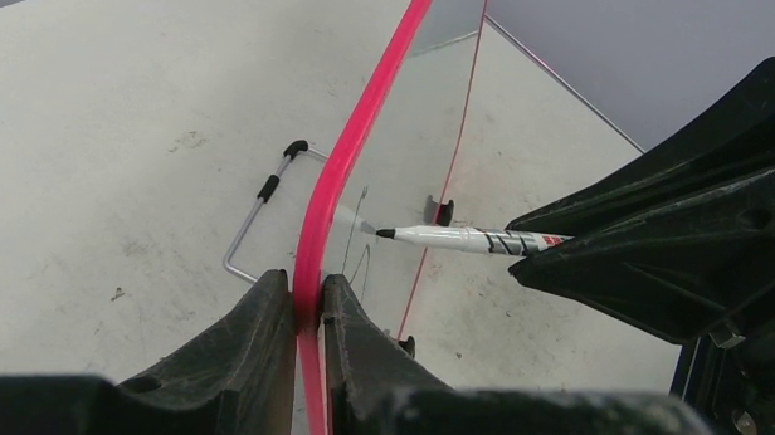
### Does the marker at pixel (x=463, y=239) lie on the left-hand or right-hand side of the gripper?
right

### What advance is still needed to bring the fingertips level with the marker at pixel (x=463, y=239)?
4 cm

